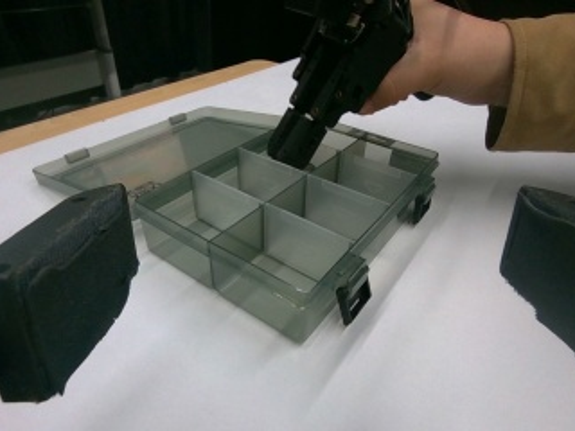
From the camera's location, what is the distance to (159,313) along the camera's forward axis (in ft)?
0.728

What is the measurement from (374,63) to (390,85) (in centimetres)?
2.1

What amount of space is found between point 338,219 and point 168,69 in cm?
246.7

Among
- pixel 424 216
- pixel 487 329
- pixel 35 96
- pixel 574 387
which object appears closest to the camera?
pixel 574 387

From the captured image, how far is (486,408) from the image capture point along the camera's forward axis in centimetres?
18.3

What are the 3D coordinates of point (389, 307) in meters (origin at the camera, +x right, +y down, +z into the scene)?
(0.061, 0.055, 0.233)

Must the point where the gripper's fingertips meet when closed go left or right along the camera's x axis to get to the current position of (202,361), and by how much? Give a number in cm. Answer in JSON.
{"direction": "left", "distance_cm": 5.4}

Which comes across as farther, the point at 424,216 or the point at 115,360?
the point at 424,216

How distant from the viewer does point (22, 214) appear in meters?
0.290

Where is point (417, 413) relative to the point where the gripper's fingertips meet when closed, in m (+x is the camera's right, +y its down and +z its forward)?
(0.050, 0.090, 0.068)

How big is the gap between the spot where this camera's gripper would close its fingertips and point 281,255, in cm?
14.8

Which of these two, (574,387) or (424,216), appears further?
(424,216)

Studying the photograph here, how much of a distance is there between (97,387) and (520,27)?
1.130 feet

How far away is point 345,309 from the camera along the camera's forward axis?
210 mm

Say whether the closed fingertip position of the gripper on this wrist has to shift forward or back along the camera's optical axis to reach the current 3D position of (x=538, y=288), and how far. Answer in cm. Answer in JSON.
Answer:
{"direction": "back", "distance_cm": 3.1}

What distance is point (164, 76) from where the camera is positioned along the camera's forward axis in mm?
2416

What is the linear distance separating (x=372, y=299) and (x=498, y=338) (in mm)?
72

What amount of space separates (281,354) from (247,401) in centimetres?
3.0

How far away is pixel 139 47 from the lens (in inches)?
87.02

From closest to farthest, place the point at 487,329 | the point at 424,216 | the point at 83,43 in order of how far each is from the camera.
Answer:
1. the point at 487,329
2. the point at 424,216
3. the point at 83,43

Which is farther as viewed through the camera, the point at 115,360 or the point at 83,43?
the point at 83,43

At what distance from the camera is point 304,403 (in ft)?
0.597

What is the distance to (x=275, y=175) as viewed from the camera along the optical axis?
11.51 inches

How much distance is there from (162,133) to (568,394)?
393mm

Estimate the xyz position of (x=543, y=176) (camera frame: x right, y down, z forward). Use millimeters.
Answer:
(253, -38, 380)

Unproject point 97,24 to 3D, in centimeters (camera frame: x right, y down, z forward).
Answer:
(-74.7, -75.5, 153.4)

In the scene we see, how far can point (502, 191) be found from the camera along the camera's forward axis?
35.4 centimetres
